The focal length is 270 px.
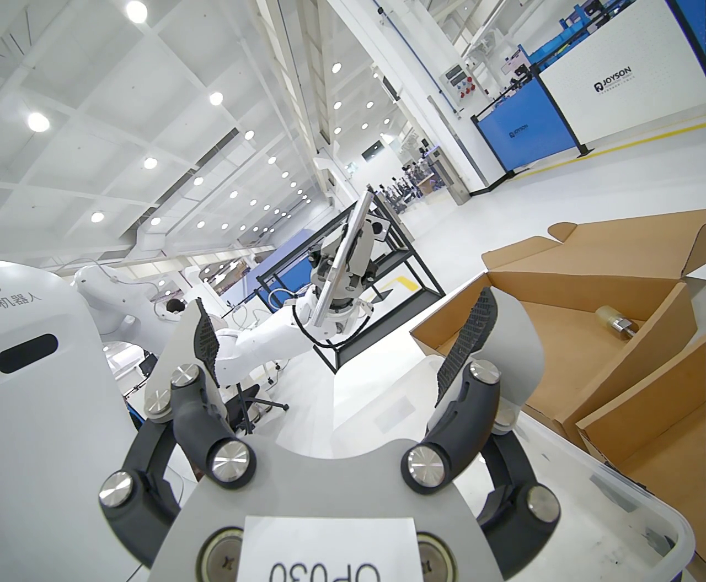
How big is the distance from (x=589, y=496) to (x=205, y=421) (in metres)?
0.333

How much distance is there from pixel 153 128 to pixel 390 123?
4.208m

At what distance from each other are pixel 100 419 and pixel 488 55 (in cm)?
603.7

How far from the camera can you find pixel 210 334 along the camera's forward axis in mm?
109

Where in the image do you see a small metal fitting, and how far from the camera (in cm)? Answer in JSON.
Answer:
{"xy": [618, 322], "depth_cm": 31.5}

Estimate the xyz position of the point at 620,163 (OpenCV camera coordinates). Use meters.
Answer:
(2.342, -1.049, 2.053)

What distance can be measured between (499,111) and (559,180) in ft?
4.554

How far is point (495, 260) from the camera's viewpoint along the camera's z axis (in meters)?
0.563

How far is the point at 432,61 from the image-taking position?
11.003 feet

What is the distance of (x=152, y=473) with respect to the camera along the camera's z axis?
6.9 centimetres

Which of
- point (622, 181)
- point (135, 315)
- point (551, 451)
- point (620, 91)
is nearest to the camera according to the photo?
point (551, 451)

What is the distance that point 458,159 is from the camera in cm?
391.0

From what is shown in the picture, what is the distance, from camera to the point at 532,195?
9.151ft

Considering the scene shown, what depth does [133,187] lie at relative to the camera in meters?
3.869

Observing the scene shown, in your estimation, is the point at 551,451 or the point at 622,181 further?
the point at 622,181

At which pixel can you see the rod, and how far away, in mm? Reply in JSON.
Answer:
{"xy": [349, 243], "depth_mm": 282}

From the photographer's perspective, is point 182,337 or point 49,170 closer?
point 182,337

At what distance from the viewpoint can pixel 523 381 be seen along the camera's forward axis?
0.258 feet

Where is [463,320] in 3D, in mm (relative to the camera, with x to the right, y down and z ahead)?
(247, 69, 547)
